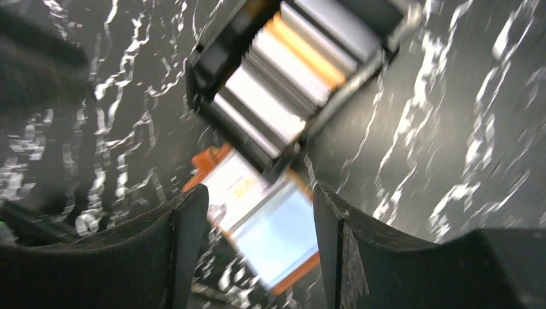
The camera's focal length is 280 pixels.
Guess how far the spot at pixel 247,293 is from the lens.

The z-distance from the camera to the spot at pixel 247,293 is 0.316 meters.

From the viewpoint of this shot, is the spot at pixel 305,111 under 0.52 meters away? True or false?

True.

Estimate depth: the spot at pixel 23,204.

The distance from the camera to the spot at pixel 23,204 is 0.383 meters.

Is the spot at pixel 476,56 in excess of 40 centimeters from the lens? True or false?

False.

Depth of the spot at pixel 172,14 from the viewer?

The spot at pixel 172,14 is at a depth of 0.313 meters.

